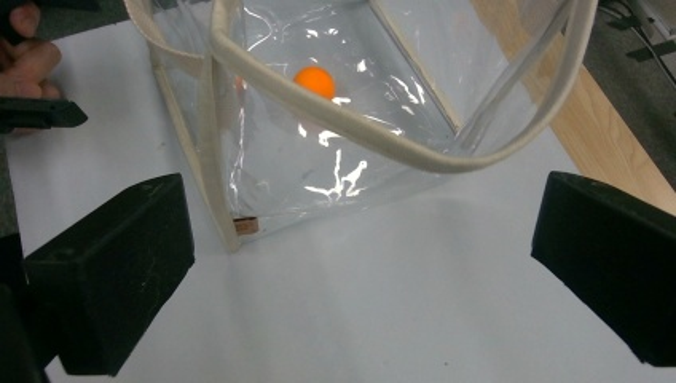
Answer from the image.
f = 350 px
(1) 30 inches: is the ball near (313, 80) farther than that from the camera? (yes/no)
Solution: no
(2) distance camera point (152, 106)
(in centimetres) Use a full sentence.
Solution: Point (152, 106) has a depth from the camera of 33.2 centimetres.
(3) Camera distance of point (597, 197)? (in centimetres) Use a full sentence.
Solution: Relative to the camera, point (597, 197) sits at a depth of 7.3 centimetres.
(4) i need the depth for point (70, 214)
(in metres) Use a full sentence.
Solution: In this image, the depth of point (70, 214) is roughly 0.298 metres.
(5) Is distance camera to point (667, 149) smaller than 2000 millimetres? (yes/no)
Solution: yes
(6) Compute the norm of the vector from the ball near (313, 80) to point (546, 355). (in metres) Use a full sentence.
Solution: Measured point to point, the ball near (313, 80) and point (546, 355) are 0.308 metres apart.
